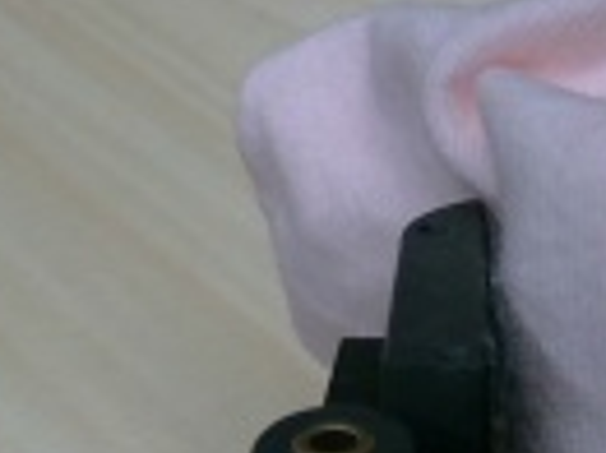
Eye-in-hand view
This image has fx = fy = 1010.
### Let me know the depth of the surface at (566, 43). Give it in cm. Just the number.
10.1

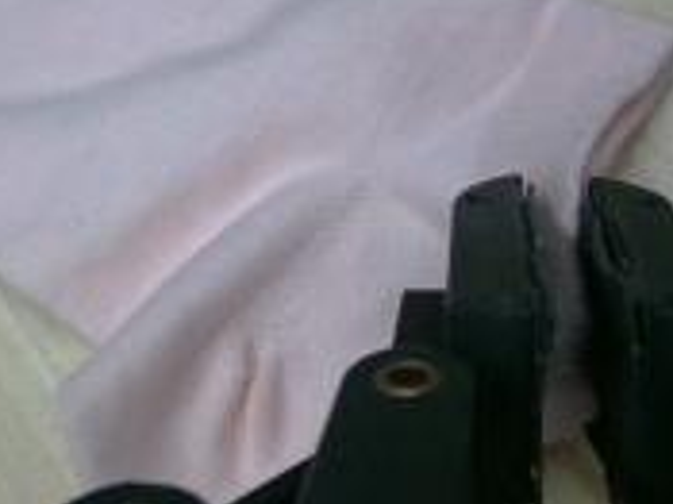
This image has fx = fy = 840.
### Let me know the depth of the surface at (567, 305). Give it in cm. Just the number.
8.9

